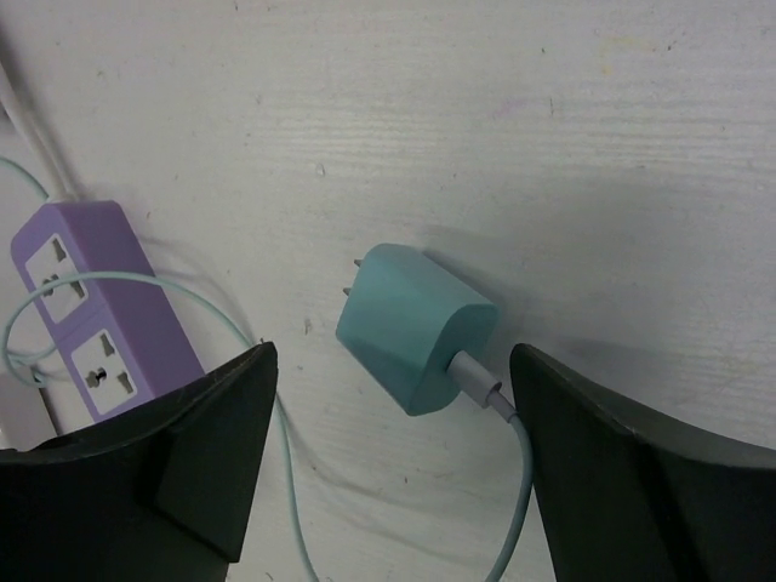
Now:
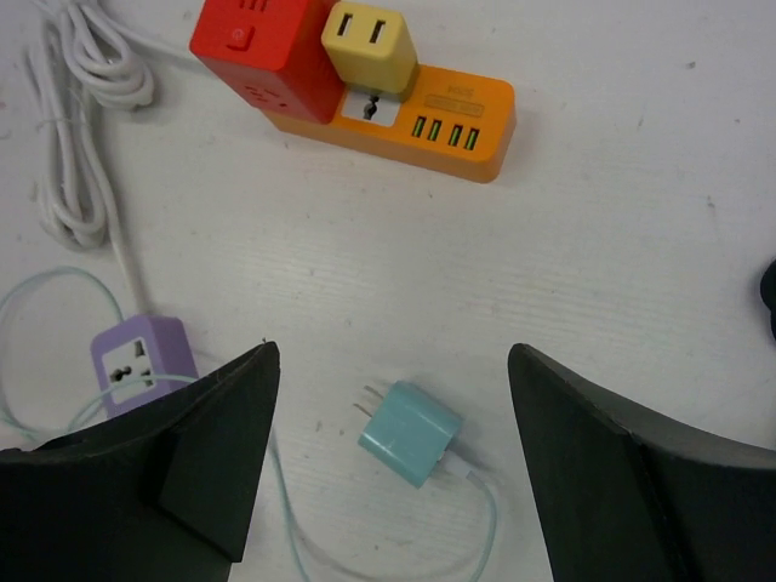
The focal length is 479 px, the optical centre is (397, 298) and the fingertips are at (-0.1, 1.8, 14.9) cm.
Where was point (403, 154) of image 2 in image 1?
out of view
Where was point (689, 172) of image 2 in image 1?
out of view
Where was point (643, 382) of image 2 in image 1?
out of view
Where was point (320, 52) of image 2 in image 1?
out of view
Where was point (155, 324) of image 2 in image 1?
[75, 213]
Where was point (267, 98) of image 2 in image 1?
out of view
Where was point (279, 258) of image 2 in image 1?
[213, 88]
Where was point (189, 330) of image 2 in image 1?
[130, 214]
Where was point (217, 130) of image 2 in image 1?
out of view
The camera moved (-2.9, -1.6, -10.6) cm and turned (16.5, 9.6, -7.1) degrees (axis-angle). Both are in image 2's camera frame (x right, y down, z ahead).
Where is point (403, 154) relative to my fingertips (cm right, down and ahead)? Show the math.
Match in image 1: out of view, so can't triangulate
Depth by eye ≈ 28.5 cm
Right of the camera = (x − centre x) × depth ÷ focal length = (403 − 397) × 28.5 ÷ 479 = 0.4 cm
Down from the camera = (y − centre y) × depth ÷ focal length = (154 − 298) × 28.5 ÷ 479 = -8.6 cm
From the fingertips = (right, down, depth) − fingertips = (0.4, -8.6, 28.5) − (-0.1, 1.8, 14.9) = (0.5, -10.4, 13.6) cm
If I closed now, would that point be between the fingertips? no
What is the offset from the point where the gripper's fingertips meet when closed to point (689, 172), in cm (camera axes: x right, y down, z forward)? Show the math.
Match in image 1: out of view, so can't triangulate
Depth by eye ≈ 25.9 cm
Right of the camera ≈ 16.0 cm
Down from the camera ≈ -6.9 cm
From the fingertips = (right, down, depth) − fingertips = (16.0, -6.9, 25.9) − (-0.1, 1.8, 14.9) = (16.1, -8.7, 11.0) cm
If I closed now, would that point be between the fingertips? no
